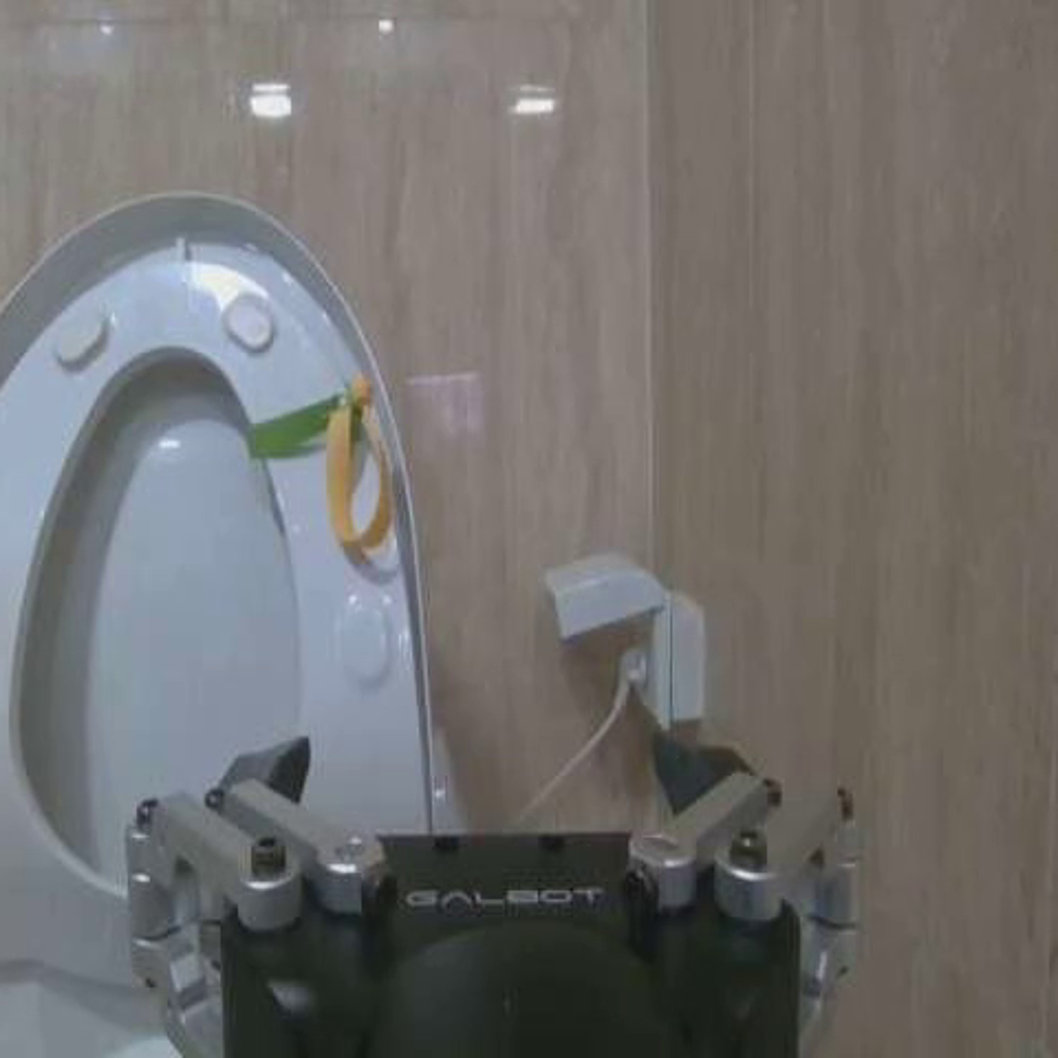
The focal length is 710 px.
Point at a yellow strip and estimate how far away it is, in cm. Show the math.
Position in the image: (358, 406)
Edge pixels: (327, 465), (389, 465)
Size in pixels = 389 - 327 = 62 px
Real size ~ 4.6 cm
Depth = focal length * real size / size in pixels = 710 * 4.6 / 62 = 52.7 cm
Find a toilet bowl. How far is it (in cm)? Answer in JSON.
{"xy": [128, 605], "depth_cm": 56.5}
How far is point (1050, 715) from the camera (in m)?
0.33
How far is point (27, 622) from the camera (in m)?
0.52
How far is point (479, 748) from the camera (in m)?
0.87
